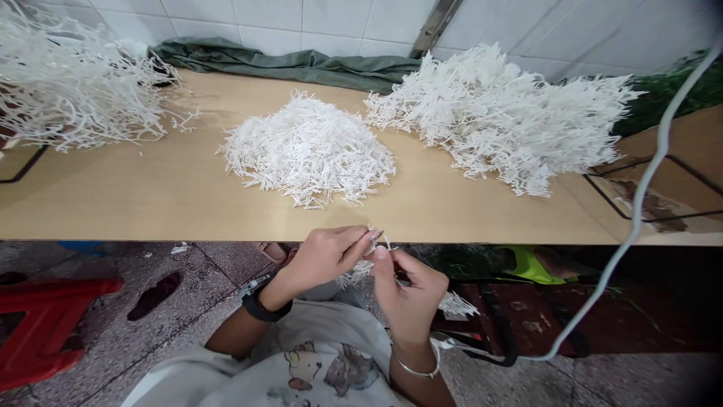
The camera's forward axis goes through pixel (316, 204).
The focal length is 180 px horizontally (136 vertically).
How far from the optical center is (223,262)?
36.62 inches

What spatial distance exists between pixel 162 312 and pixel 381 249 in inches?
44.64

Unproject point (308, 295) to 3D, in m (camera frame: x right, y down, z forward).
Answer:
(-0.016, 0.234, 0.343)

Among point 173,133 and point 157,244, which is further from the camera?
point 157,244

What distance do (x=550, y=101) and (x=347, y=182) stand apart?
1.418 feet

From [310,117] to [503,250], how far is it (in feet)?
5.55

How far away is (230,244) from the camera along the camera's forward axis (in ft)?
3.25

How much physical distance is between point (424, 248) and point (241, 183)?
47.07 inches

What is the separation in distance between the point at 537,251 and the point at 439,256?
0.54m

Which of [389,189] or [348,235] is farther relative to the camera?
[389,189]

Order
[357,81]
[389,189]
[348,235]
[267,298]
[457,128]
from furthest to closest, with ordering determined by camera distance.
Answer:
[357,81]
[457,128]
[389,189]
[267,298]
[348,235]

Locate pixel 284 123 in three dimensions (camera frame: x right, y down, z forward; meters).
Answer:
(-0.048, -0.160, 0.269)

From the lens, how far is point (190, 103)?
0.39m

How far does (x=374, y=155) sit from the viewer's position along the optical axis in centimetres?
32.5

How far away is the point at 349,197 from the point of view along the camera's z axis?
291 mm

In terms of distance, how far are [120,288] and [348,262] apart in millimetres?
1249

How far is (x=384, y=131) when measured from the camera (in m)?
0.41

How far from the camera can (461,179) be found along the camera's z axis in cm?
35.8

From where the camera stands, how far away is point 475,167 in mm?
366

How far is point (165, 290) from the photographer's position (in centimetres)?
80.4

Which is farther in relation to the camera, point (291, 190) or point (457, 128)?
point (457, 128)

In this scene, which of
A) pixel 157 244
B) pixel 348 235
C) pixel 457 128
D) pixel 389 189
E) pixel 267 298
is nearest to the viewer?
pixel 348 235

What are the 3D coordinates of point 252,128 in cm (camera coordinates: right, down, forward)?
(-11.3, -17.5, 31.2)
